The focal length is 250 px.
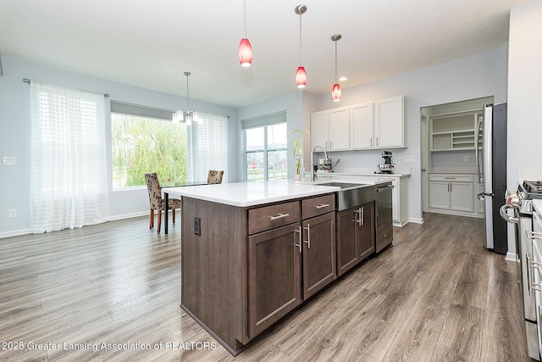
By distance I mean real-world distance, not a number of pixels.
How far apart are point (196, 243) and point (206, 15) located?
8.09 feet

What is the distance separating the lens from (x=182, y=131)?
598 centimetres

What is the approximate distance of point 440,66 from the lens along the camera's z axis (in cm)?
418

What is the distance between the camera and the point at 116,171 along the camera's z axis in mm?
5012

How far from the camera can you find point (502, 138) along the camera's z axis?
2.79 meters

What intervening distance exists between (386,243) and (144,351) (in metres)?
2.64

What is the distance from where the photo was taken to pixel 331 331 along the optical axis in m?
1.59

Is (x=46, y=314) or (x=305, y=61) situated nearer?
(x=46, y=314)

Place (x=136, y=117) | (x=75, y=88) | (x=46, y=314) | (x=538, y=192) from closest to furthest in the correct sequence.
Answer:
1. (x=538, y=192)
2. (x=46, y=314)
3. (x=75, y=88)
4. (x=136, y=117)

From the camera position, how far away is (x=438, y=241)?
3385mm

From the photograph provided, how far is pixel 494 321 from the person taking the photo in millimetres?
1645

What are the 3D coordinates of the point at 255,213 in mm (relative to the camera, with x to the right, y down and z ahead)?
(-88, 180, 1394)

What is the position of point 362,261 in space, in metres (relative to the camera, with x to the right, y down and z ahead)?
(0.99, 0.87, 2.69)

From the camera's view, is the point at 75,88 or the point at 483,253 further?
the point at 75,88

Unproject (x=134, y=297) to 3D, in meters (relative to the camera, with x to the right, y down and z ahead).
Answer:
(-1.11, 0.95, 2.03)

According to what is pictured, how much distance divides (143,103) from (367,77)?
453 centimetres

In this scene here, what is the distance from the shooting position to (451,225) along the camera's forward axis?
13.9ft

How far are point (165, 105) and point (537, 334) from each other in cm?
619

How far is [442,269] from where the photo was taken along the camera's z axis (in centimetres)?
249

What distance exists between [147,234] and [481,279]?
417 cm

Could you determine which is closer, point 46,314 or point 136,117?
point 46,314

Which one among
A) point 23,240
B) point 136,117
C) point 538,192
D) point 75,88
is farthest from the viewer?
point 136,117

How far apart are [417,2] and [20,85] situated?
556 centimetres
